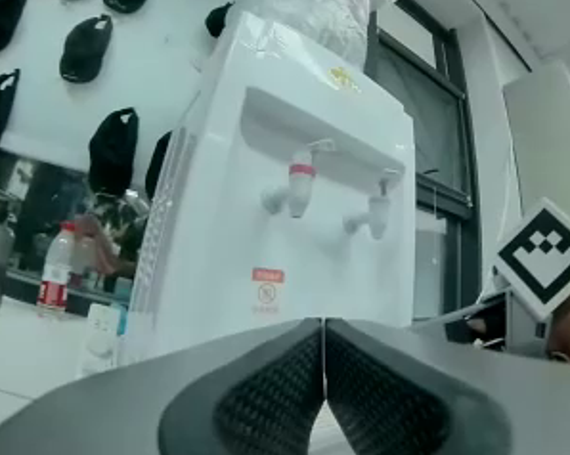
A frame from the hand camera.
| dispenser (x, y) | (295, 211) |
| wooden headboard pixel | no wooden headboard in view |
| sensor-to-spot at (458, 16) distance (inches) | 63.0 |
